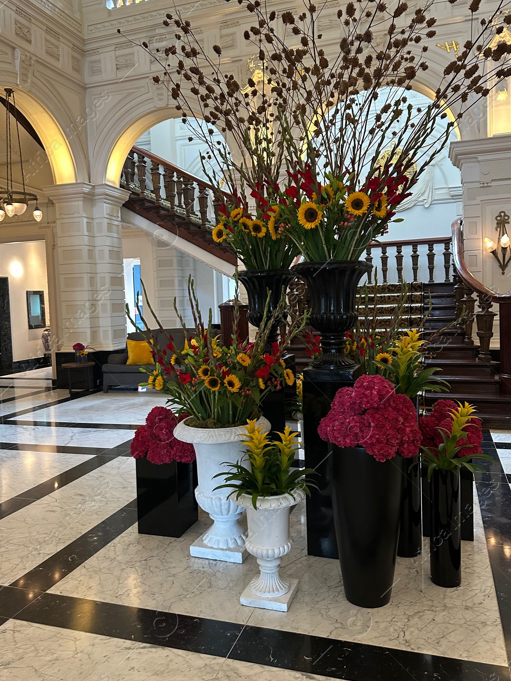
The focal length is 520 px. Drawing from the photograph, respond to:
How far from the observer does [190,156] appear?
39.7ft

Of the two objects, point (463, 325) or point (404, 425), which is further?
point (463, 325)

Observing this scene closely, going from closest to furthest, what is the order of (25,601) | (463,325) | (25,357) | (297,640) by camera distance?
1. (297,640)
2. (25,601)
3. (463,325)
4. (25,357)

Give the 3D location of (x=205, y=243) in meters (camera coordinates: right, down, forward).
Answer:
(-0.76, -1.49, 7.90)

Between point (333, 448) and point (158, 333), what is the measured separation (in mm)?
6328

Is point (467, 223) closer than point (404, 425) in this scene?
No

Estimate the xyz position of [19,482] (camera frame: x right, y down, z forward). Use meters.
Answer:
(-1.51, 0.90, 3.33)

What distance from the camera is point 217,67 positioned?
20.7 ft

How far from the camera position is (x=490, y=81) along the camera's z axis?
18.4ft

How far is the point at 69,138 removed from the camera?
698 cm

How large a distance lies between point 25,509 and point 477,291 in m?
4.28

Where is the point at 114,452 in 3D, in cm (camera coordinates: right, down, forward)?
(-106, 85, 395)

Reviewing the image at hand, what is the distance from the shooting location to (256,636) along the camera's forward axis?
64.3 inches

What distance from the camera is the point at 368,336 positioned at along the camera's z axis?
6.89 feet

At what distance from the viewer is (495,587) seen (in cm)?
188

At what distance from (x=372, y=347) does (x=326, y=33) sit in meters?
5.62

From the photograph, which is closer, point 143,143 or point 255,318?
point 255,318

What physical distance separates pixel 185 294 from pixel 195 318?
30.5 ft

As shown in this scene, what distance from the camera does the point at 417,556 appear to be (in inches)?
83.0

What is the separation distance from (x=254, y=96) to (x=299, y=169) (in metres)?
0.32

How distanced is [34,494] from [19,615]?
133 cm

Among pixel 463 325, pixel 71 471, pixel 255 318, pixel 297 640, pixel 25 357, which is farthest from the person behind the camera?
pixel 25 357

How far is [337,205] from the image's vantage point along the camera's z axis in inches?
68.7
